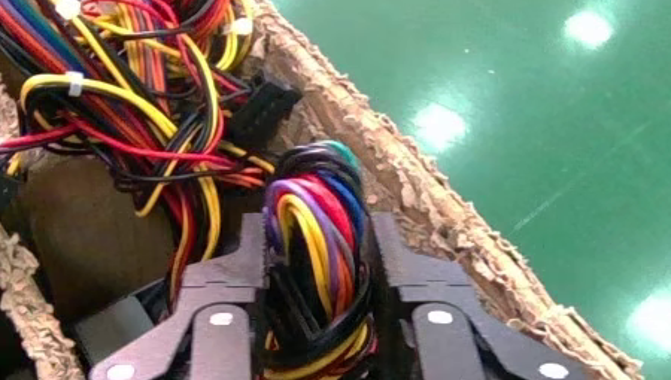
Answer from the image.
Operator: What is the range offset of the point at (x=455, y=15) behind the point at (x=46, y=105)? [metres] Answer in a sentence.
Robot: That's about 1.49 m.
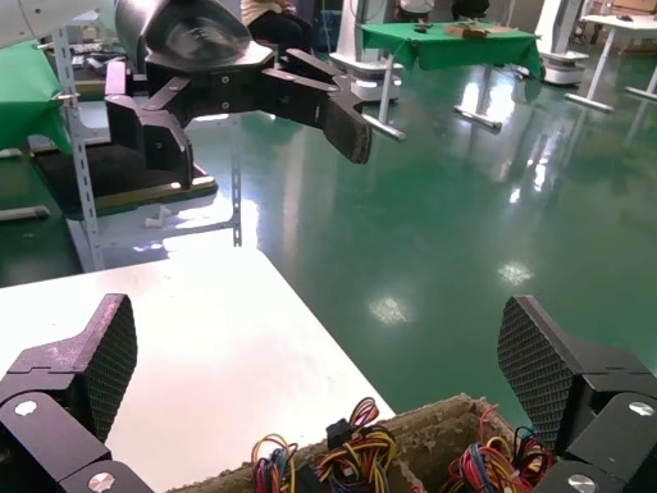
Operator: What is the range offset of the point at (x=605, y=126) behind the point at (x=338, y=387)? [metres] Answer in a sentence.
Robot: That's about 2.98 m.
